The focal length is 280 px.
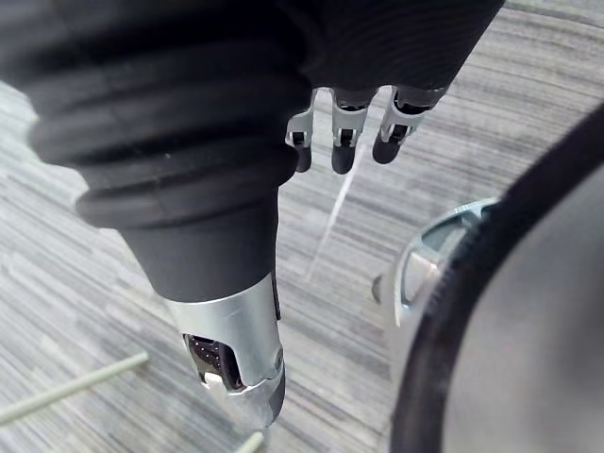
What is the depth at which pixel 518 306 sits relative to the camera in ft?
0.221

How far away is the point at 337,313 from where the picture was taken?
59.9 centimetres

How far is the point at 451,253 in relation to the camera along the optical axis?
100 mm

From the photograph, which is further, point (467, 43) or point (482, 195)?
point (482, 195)

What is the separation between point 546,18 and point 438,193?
0.390 metres

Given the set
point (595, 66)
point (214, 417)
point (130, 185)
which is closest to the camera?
point (130, 185)

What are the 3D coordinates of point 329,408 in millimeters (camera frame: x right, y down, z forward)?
(73, 349, 583)

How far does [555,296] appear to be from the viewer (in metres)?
0.064

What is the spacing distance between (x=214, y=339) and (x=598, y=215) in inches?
3.78

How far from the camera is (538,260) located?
0.067m

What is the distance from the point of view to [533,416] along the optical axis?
0.062m

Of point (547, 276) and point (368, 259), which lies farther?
point (368, 259)

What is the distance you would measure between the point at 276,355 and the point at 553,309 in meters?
0.068

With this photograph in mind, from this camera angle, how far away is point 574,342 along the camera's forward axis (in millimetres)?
61

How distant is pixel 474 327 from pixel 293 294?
57.6 cm

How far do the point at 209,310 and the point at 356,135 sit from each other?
13.9 cm

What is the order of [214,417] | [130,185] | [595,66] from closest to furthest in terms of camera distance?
[130,185], [595,66], [214,417]

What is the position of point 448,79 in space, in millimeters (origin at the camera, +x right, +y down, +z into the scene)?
(46, -47, 85)

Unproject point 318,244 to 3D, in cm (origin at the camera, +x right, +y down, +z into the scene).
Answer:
(5.4, 1.6, 62.9)

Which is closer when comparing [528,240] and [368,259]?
[528,240]

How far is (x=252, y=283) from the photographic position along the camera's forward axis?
0.220 feet

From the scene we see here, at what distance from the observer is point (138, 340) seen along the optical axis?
77.2 centimetres

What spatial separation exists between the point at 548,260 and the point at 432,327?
0.103ft
